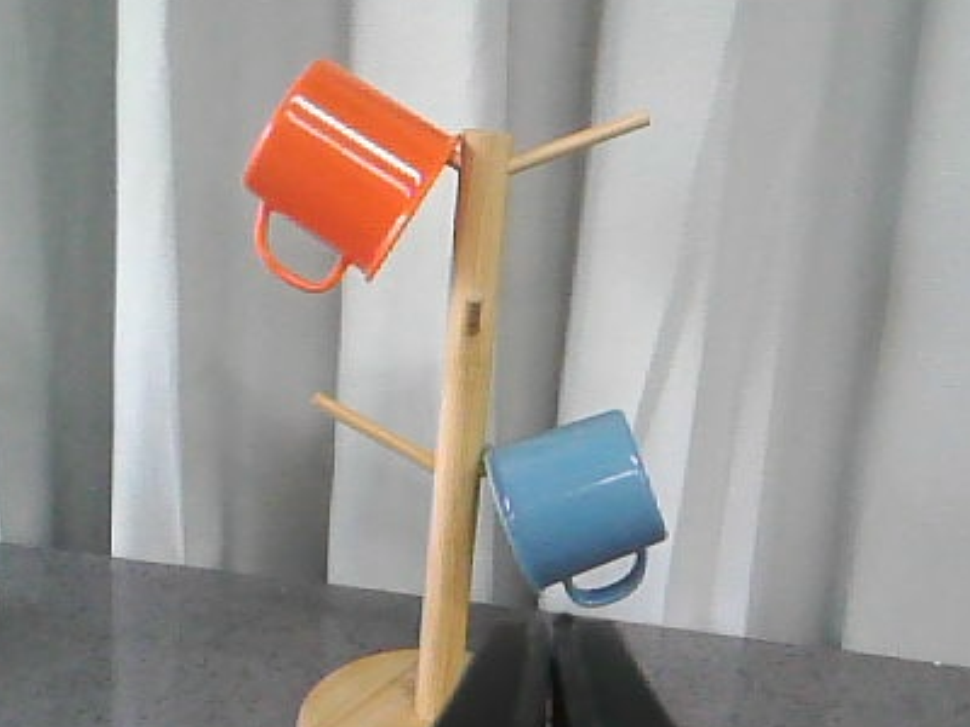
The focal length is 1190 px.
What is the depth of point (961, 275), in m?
0.64
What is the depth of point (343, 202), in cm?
48.9
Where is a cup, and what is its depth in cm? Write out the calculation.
Position in the image: (578, 507)
Endpoints: (509, 540), (651, 491)
Span in the image = √((651 - 509)² + (540 - 491)²) = 150 px
True span ≈ 6.7 cm
Distance = focal length × true span / span in the image = 1190 × 6.7 / 150 = 53.2 cm
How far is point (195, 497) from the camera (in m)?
0.73
